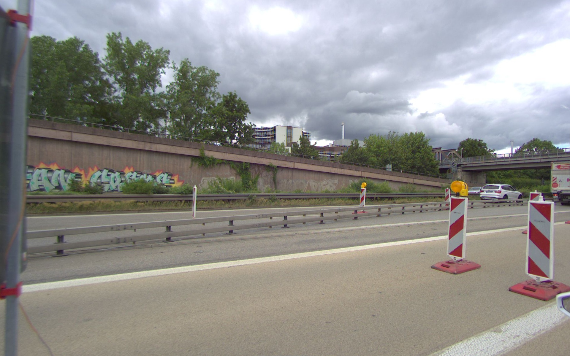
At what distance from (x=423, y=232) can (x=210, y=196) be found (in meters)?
11.0

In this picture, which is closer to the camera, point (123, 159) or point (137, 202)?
point (137, 202)

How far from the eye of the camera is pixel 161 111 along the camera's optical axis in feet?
133

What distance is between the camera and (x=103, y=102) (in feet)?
126

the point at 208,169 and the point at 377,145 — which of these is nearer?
the point at 208,169

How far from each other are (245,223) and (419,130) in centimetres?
6774

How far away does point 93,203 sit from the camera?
13119mm

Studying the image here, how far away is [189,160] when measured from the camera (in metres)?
27.2

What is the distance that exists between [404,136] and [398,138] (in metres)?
3.14

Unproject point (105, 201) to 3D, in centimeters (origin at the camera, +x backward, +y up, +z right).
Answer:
(-1324, -92, -824)

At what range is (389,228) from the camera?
957cm

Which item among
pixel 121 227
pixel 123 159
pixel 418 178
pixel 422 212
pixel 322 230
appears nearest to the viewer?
pixel 121 227

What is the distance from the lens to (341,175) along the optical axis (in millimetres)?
36277

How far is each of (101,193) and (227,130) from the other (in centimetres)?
2694

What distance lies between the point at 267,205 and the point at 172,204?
16.9ft

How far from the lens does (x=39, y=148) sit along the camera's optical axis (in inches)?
861

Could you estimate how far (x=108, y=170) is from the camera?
24060 mm

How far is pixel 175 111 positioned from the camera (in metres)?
39.1

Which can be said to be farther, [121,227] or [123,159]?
[123,159]

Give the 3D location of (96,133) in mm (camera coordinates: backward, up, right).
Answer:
(-23276, 3587, -15176)

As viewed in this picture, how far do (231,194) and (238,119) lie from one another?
26.1 meters

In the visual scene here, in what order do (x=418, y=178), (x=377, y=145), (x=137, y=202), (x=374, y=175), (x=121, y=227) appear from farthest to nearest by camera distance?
(x=377, y=145), (x=418, y=178), (x=374, y=175), (x=137, y=202), (x=121, y=227)

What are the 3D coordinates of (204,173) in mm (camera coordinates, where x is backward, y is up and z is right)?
(-27929, 610, -7856)
